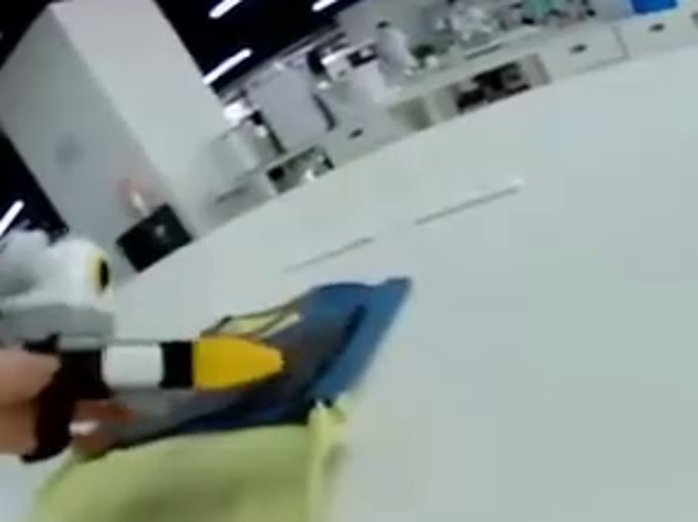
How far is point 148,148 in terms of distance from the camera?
2.792m

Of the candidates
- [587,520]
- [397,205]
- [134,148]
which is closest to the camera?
[587,520]

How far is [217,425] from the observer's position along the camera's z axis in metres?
0.335

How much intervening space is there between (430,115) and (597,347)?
313.2 centimetres

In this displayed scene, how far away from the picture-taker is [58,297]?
0.259 metres

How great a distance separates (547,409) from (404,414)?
0.081 metres

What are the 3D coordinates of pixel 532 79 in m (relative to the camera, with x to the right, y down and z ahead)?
(1.786, -1.850, 4.462)

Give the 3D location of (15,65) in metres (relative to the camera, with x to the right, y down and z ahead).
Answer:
(-2.184, -1.474, 2.665)

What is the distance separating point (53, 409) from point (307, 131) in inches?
98.16

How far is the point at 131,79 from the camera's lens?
2.838 meters

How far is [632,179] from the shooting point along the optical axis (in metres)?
0.379

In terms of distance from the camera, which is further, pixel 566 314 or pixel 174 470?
pixel 174 470

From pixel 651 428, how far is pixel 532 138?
533mm

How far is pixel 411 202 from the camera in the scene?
61.0 centimetres

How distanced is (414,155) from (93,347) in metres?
0.724

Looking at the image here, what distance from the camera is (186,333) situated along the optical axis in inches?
24.22

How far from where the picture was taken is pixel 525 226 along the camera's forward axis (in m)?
0.394

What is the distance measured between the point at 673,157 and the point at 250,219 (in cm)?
97.4

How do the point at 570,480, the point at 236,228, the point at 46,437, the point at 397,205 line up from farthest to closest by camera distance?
the point at 236,228 > the point at 397,205 > the point at 46,437 > the point at 570,480

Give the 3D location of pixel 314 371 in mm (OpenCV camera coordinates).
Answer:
(-23, 74, 328)

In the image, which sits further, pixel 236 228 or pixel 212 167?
pixel 212 167

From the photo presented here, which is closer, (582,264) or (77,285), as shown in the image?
(77,285)

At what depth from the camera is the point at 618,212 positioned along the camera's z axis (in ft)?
1.111
